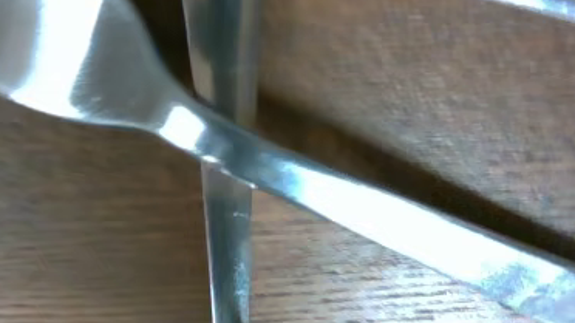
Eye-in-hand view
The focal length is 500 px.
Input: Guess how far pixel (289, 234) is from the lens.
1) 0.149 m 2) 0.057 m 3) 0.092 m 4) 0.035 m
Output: 3)
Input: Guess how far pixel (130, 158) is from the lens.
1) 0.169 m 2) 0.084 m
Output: 2)
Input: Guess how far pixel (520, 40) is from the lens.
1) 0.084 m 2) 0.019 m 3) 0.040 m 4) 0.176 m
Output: 1)
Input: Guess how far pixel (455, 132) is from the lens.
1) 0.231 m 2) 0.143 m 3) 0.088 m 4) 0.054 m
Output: 3)
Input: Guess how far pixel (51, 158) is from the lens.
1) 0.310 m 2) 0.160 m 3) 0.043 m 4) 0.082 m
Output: 4)
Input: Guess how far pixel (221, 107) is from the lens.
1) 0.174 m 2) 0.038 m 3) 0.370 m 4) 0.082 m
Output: 4)
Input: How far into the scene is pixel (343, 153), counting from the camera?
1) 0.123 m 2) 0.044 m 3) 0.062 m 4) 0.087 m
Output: 4)
